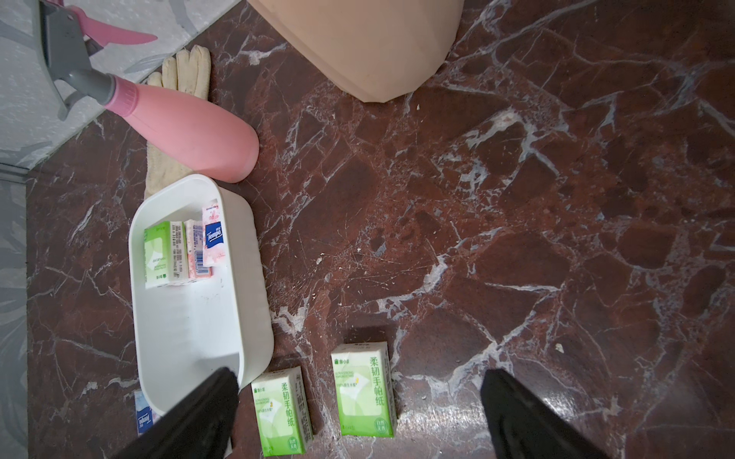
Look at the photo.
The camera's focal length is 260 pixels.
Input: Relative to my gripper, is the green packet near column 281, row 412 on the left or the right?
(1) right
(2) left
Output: 2
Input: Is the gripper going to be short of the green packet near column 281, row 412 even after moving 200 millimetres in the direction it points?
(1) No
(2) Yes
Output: 1
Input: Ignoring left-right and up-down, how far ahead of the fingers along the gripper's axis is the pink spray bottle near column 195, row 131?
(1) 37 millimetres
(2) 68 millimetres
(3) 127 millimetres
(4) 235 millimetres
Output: 4
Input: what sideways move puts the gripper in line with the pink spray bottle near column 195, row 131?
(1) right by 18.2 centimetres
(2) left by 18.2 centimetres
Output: 2
